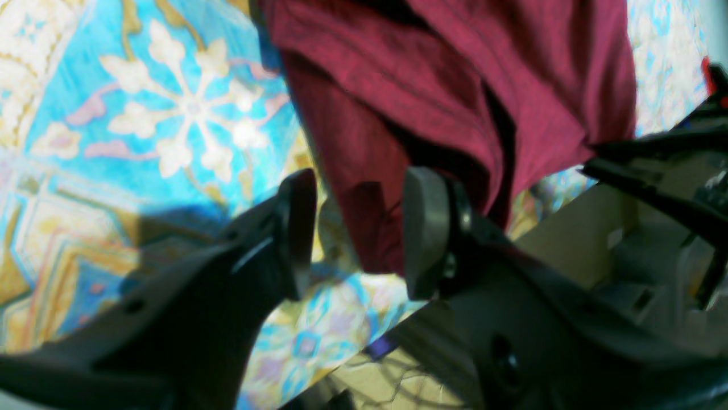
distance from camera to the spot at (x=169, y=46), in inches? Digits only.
4.9
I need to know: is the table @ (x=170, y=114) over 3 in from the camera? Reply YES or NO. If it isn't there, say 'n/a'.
YES
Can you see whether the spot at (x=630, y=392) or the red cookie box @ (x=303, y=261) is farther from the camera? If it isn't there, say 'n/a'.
n/a
